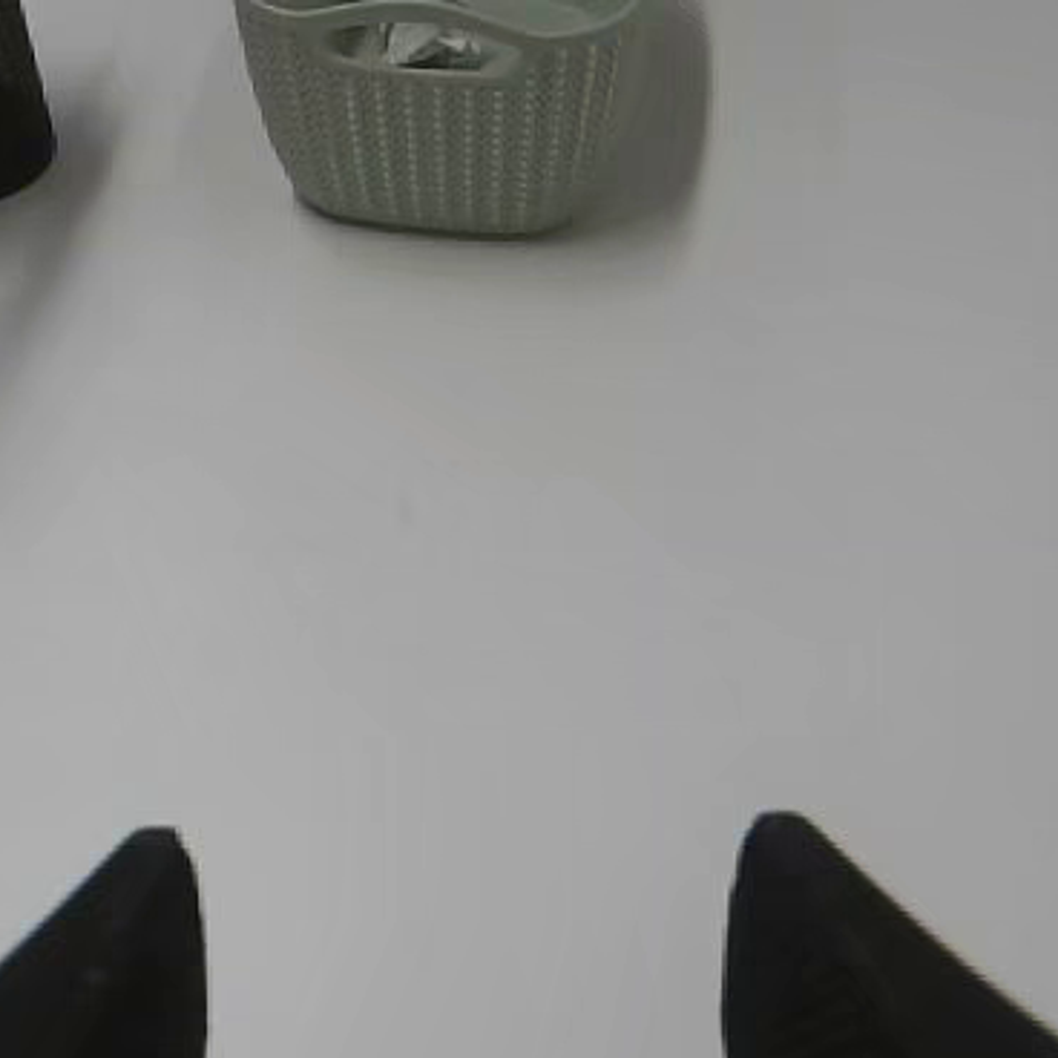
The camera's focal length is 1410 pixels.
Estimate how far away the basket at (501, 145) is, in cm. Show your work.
Physical span ≈ 13.0 cm
Edges: (263, 117), (625, 117)
Apparent span = 625 − 263 = 362 px
Distance = focal length × physical span / apparent span = 1410 × 13.0 / 362 = 50.6 cm
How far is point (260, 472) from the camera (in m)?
0.455
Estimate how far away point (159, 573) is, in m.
0.427
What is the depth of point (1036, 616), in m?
0.417
